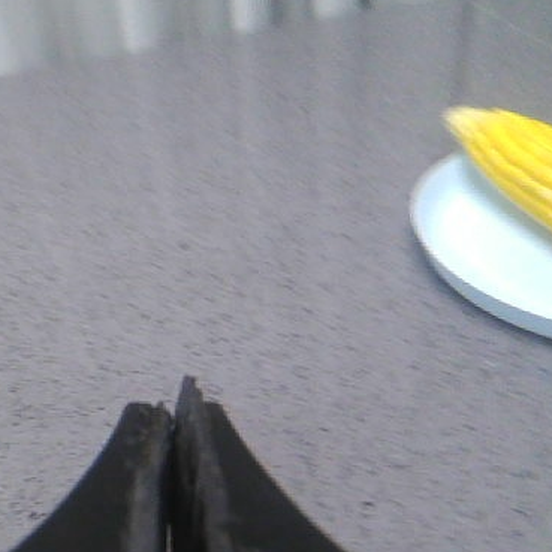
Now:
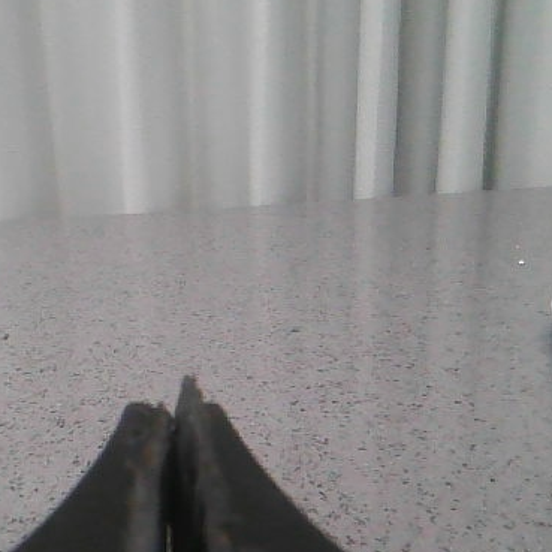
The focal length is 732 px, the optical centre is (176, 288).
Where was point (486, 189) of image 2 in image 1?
[361, 5]
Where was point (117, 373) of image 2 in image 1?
[15, 327]
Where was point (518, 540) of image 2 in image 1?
[380, 488]
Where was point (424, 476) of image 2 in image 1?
[303, 424]
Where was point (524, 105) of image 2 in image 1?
out of view
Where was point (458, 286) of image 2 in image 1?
[333, 165]
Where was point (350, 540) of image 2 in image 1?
hidden
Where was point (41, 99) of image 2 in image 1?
out of view
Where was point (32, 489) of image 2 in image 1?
out of view
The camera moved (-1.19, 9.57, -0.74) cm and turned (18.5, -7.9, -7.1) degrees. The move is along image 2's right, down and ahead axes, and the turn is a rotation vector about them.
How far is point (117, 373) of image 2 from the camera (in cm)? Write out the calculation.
Match in image 1: (15, 327)
Lens distortion: small
Without the rotation = (15, 327) rotated by (-18.5, 7.9, 7.1) degrees = (93, 558)
Disparity in y = 558 - 373 = 185 px
Pixels from centre = 558 - 288 = 270 px
Depth = (focal length * move down - pixels from centre * move ahead) / disparity = (732 * 9.57 - 270 * (-0.74)) / 185 = (7005.24 - (-199.8)) / 185 = 7205.04 / 185 = 38.9 cm
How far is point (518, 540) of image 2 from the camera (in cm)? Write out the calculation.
Match in image 1: (380, 488)
Lens distortion: small
Without the rotation = (380, 488) rotated by (-18.5, 7.9, 7.1) degrees = (491, 837)
Disparity in y = 837 - 540 = 297 px
Pixels from centre = 837 - 288 = 549 px
Depth = (focal length * move down - pixels from centre * move ahead) / disparity = (732 * 9.57 - 549 * (-0.74)) / 297 = (7005.24 - (-406.26)) / 297 = 7411.5 / 297 = 25.0 cm
